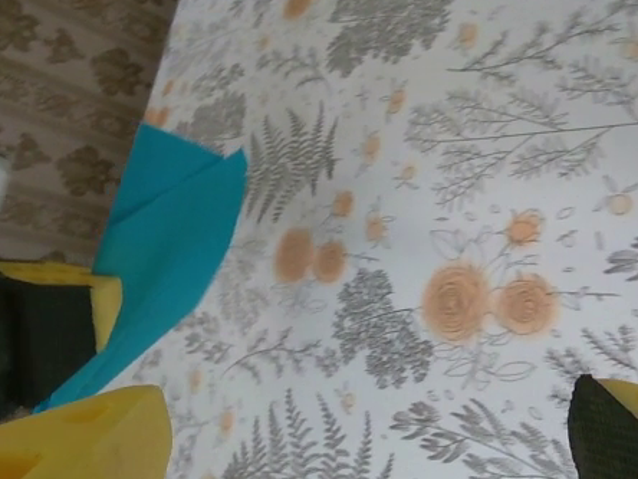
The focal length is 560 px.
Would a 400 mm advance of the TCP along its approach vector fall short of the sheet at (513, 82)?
no
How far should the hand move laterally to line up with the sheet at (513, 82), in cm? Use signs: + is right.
8
